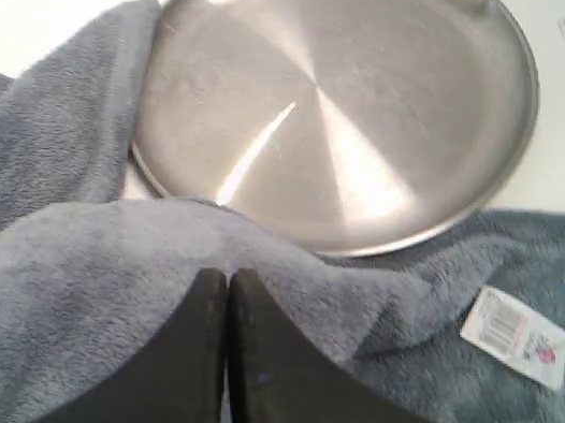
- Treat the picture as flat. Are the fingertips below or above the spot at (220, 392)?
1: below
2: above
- 2
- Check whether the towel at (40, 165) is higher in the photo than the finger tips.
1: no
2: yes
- 2
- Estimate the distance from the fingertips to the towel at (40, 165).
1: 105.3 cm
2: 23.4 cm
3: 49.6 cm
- 2
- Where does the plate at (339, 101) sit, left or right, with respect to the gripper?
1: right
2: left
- 1
